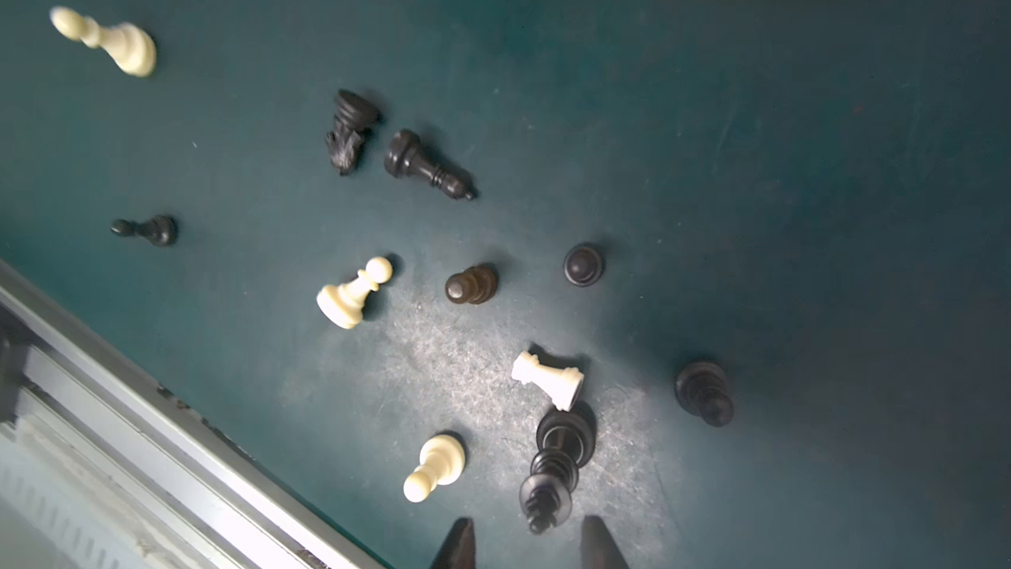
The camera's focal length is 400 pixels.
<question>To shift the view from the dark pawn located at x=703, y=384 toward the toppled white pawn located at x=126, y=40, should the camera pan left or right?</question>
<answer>Left</answer>
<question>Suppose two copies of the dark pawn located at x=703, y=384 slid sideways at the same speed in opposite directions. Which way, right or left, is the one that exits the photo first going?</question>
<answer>Right</answer>
